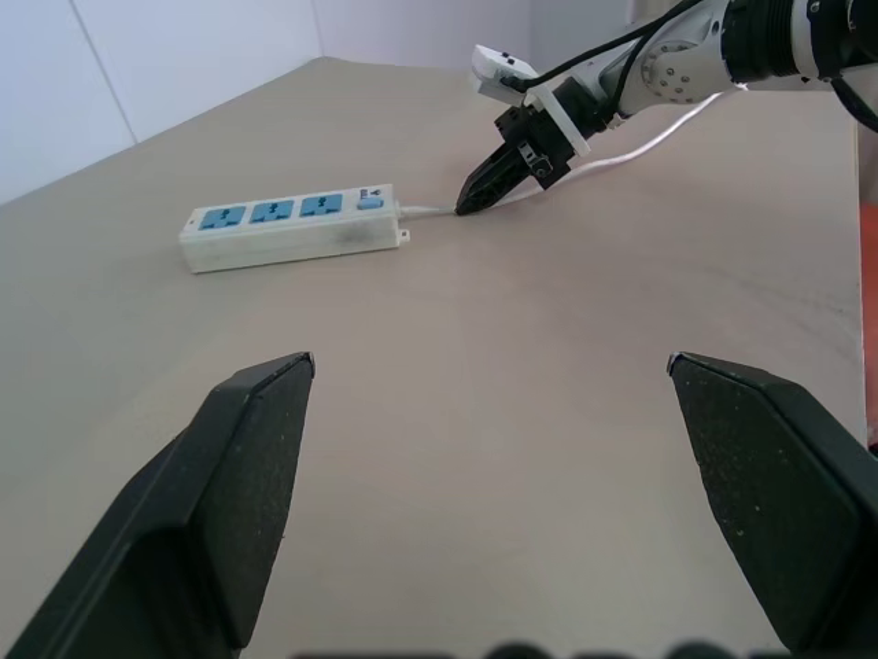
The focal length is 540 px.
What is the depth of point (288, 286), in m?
0.416
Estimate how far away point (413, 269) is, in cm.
41.6
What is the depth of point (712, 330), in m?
0.335
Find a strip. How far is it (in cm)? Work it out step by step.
Position in the image: (291, 227)
Endpoints: (180, 243), (398, 215)
Apparent size = sqrt((398 - 180)^2 + (243 - 215)^2) = 220 px
Physical size: about 17.2 cm
Depth = focal length * physical size / apparent size = 540 * 17.2 / 220 = 42.2 cm
